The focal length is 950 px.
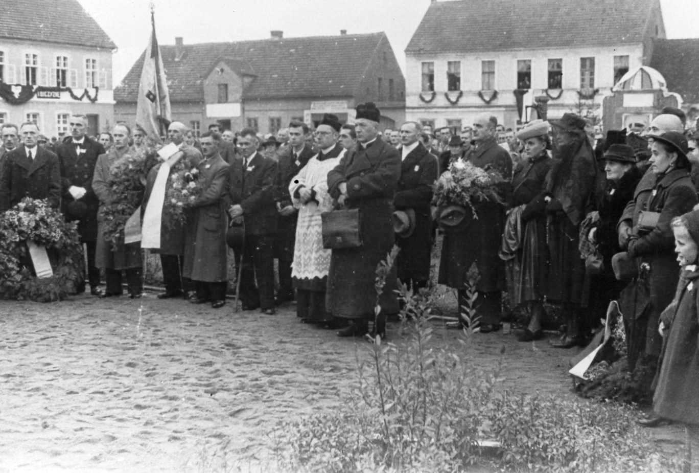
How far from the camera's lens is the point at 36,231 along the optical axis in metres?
11.5

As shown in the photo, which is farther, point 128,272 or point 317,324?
point 128,272

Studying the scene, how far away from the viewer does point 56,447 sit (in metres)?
5.65

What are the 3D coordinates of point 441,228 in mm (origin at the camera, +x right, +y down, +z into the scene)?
(940, -78, 9656)

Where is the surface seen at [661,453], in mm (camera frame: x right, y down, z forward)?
(1796, 1250, 5457)

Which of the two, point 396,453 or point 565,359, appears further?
point 565,359

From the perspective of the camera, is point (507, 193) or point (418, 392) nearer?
point (418, 392)

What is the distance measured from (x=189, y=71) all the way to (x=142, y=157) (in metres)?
44.7

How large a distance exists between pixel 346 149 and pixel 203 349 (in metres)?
2.72

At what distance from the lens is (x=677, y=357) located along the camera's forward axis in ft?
18.7

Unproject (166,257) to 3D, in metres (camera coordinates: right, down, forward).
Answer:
(-2.28, 0.27, 11.79)

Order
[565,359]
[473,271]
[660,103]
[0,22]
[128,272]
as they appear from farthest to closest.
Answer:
[0,22] → [660,103] → [128,272] → [565,359] → [473,271]

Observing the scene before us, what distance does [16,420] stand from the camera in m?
6.29

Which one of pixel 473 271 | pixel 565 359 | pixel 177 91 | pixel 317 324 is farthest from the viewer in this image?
pixel 177 91

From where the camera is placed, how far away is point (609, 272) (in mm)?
8188

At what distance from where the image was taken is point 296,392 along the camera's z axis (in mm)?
6996

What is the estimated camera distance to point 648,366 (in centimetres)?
657

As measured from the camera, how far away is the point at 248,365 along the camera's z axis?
7.97 m

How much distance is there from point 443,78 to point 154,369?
141 ft

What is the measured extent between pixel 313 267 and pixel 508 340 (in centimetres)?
211

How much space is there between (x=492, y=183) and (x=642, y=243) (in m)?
3.05

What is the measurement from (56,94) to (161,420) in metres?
44.2

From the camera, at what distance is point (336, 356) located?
837cm
